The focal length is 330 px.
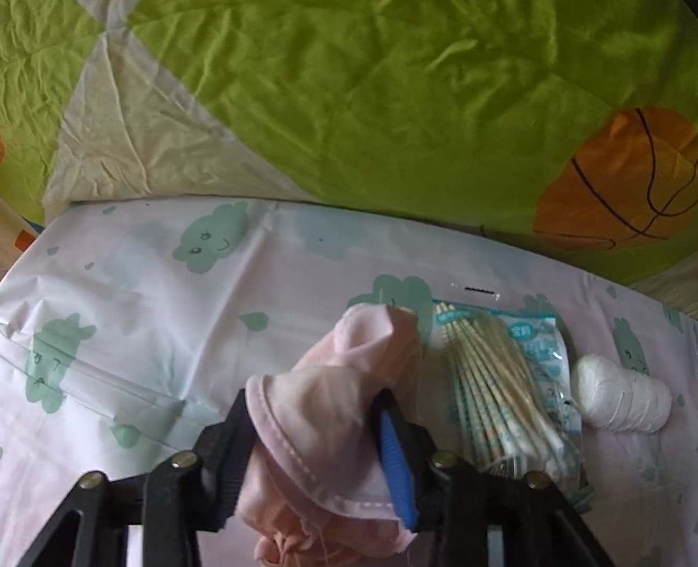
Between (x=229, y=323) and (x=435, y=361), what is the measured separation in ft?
0.326

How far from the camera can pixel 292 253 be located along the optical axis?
0.613 ft

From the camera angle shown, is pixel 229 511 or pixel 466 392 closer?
pixel 229 511

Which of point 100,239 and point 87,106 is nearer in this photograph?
point 87,106

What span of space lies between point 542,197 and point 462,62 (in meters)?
0.094

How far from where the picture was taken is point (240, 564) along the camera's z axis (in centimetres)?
7.3

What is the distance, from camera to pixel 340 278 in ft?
0.582

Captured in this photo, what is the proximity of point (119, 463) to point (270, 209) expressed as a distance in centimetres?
17.4

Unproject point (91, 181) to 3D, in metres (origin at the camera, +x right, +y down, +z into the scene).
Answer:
(-0.201, -0.090, 0.190)

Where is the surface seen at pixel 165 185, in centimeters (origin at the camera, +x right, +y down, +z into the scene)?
(-12.7, -7.4, 19.6)

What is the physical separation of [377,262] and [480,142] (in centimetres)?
9.0

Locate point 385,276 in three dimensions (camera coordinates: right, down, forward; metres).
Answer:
(0.021, -0.004, 0.182)

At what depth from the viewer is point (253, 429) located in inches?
3.39

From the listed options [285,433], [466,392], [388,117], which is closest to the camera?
[285,433]

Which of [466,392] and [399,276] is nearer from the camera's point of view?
[466,392]

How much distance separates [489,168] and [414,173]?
0.042 metres

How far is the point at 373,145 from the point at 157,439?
0.168m

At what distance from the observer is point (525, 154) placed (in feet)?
0.470

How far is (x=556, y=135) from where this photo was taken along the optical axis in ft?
0.423

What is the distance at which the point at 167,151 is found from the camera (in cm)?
16.9

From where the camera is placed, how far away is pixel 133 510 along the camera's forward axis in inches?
2.01

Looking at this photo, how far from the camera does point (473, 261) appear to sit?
7.84 inches

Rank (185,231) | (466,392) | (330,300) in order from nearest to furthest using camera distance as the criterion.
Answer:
1. (466,392)
2. (330,300)
3. (185,231)
